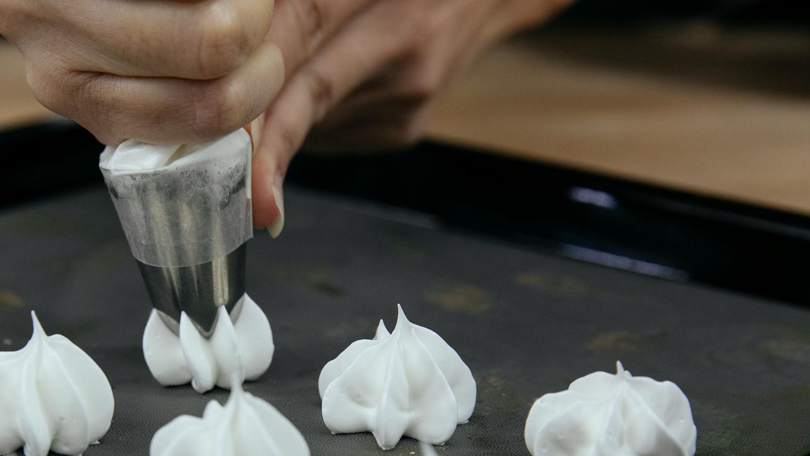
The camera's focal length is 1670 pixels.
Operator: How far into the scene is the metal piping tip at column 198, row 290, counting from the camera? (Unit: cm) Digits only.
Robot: 38.2
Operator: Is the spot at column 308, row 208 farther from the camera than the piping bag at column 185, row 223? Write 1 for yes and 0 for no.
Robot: 1
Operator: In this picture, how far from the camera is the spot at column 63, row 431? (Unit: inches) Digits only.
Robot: 14.2
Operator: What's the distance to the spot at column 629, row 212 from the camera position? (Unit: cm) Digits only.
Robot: 45.9
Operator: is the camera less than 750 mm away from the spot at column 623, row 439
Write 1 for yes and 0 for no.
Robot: 1
